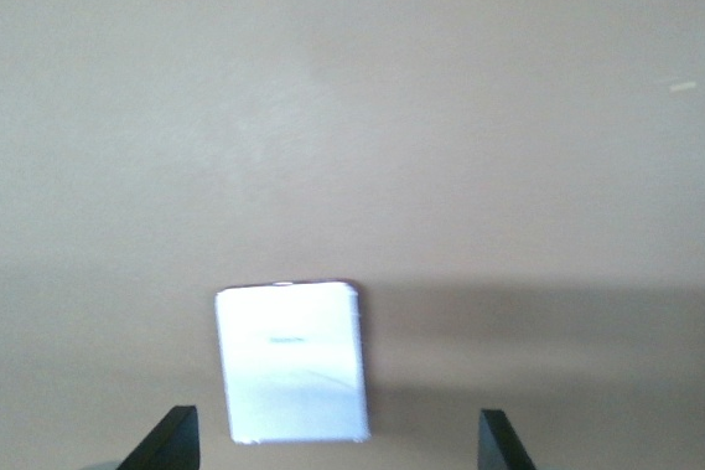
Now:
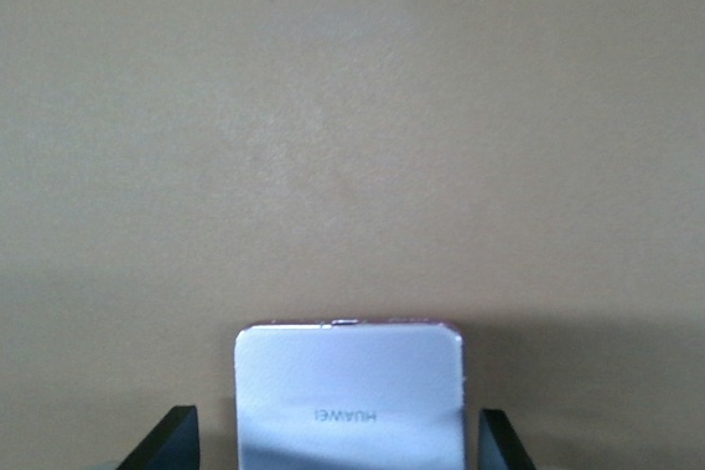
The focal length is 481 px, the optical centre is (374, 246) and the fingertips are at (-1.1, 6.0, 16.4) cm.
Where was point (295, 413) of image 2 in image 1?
[257, 341]
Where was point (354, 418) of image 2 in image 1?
[293, 342]
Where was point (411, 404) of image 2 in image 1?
[326, 332]
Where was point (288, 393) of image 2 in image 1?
[251, 330]
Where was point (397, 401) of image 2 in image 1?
[317, 330]
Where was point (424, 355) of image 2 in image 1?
[332, 301]
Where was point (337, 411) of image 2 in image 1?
[282, 338]
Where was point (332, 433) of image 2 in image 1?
[280, 352]
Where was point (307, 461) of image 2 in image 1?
[266, 372]
